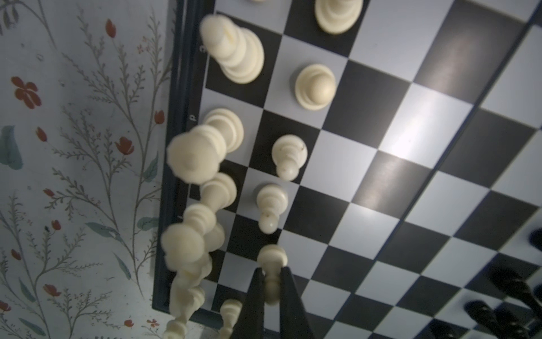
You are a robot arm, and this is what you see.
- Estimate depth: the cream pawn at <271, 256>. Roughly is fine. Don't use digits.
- Four inches.
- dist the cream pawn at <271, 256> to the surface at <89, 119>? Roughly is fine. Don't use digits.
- Five inches.
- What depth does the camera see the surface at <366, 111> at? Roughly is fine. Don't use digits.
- Three inches.
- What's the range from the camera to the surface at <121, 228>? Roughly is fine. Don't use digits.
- Six inches.
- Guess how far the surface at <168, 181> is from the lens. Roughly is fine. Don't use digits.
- Four inches.
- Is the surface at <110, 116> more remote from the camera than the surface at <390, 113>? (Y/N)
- Y.
